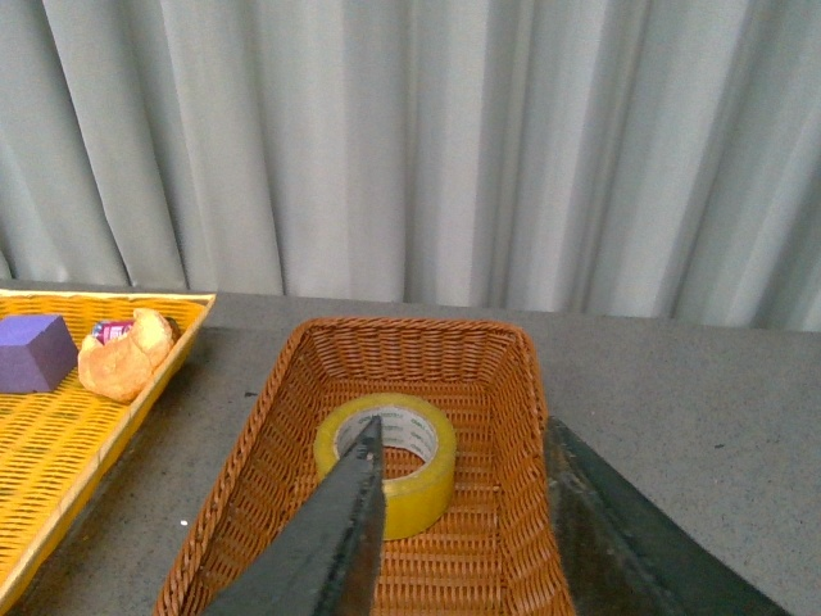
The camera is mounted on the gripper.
lateral offset of the tape at x=414, y=426 from the gripper fingers? Left by 0.2 inches.
Along the gripper's axis, how far is the tape at x=414, y=426 ahead of the jaws? 9.7 inches.
Depth reading at the basket at x=485, y=558? 14.4 inches.
Say whether the arm needs to shift left or right to align with the basket at x=485, y=558. Right.
In the picture from the camera on the wrist, what's the up/down difference between the basket at x=485, y=558 and the gripper's direction line? Down by 10.5 inches.
